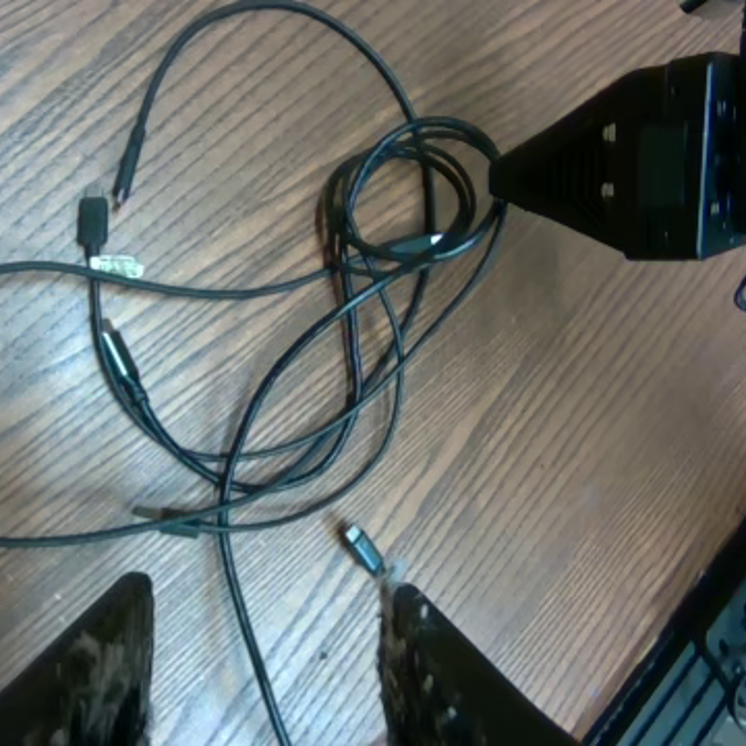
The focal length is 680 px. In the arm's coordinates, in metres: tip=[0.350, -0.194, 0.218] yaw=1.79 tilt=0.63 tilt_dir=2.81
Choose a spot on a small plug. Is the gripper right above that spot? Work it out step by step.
Small plug: pixel (94, 208)
Going straight down, the gripper lands at: (97, 476)
Gap right in the image ≈ -0.006 m
Gap up in the image ≈ 0.121 m
Image right, in the arm's axes = (cos(yaw), sin(yaw)) = (cos(1.79), sin(1.79)) = (-0.217, 0.976)
Image up, in the arm's axes = (-sin(yaw), cos(yaw)) = (-0.976, -0.217)
Move = gap right × image right + gap up × image up = -0.006 × (-0.217, 0.976) + 0.121 × (-0.976, -0.217) = (-0.117, -0.032) m
New position = tip + move = (0.350, -0.194) + (-0.117, -0.032) = (0.233, -0.226) m
Length of the move = √((-0.117)² + (-0.032)²) = 0.121 m
Lined up (within 0.02 m)? 0.121 ≥ 0.02, so no
